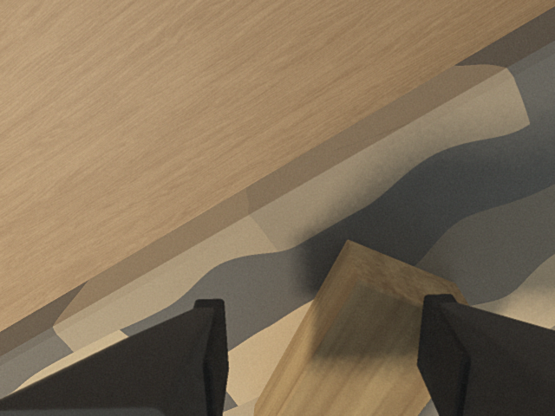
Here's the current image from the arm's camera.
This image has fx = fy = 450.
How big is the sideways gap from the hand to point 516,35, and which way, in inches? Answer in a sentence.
The TCP must translate sideways to align with point 516,35, by 2.1 in to the right.

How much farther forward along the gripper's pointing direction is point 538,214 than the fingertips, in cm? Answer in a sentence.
Projected onto the approach axis, the distance from the fingertips to point 538,214 comes to 2.0 cm.

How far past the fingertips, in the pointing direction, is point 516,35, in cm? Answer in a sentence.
Along where the gripper points, the separation between its tips and point 516,35 is 4.0 cm.

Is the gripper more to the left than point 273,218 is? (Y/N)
N

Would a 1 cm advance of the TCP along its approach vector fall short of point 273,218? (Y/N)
Y

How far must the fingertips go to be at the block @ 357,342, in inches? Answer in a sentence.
The distance from the fingertips to the block @ 357,342 is 0.4 in.

